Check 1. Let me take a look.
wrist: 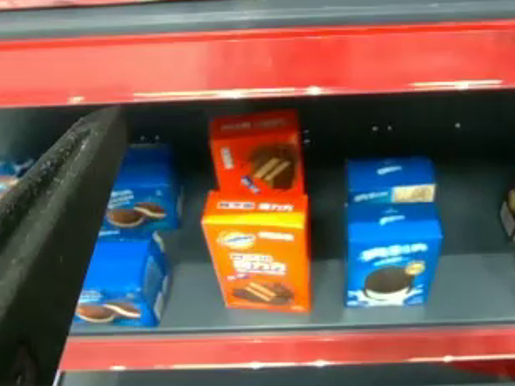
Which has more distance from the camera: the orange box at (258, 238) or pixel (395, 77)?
the orange box at (258, 238)

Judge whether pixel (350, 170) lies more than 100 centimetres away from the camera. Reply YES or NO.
NO

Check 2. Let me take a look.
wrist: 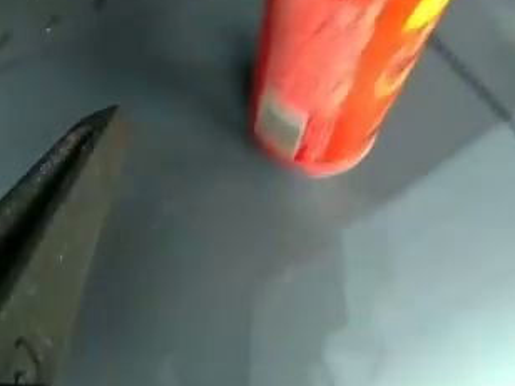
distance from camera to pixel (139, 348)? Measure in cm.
22.6 centimetres

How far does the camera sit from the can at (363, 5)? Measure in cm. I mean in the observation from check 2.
17.4 centimetres

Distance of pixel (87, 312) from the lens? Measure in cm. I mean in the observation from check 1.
64.6 centimetres

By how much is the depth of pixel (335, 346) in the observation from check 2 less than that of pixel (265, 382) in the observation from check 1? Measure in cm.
74.5 centimetres

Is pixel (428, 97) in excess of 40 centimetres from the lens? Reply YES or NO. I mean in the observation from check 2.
NO

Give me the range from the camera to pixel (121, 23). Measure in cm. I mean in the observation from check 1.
33.8 centimetres

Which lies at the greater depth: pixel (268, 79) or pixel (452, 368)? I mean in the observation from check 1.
pixel (452, 368)

